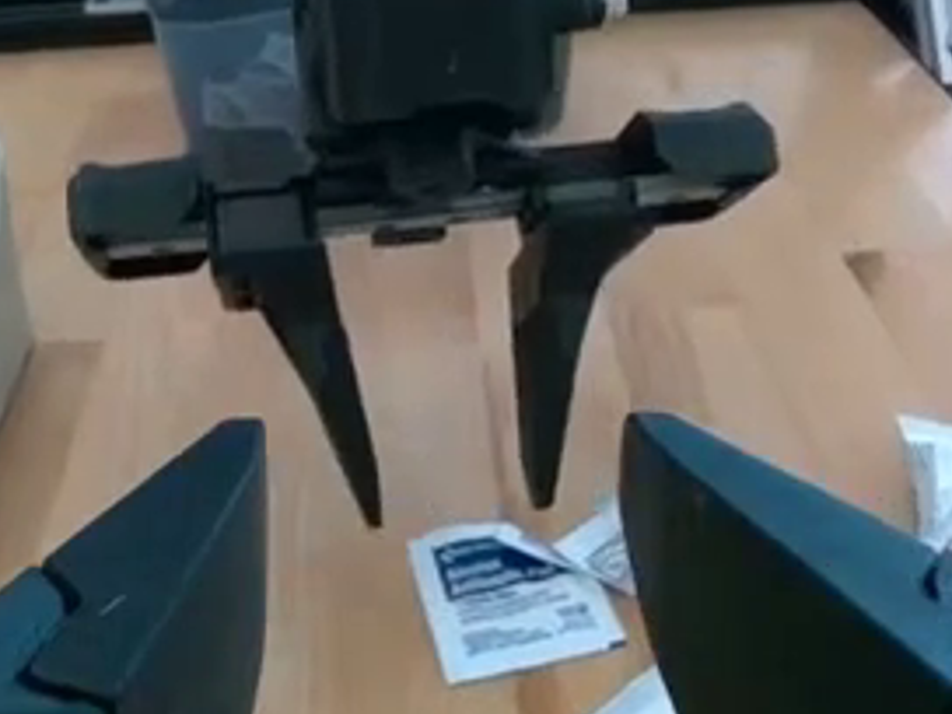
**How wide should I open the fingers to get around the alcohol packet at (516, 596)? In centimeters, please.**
Around 4.8 cm across.

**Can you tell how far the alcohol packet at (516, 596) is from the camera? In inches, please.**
12.3 in.

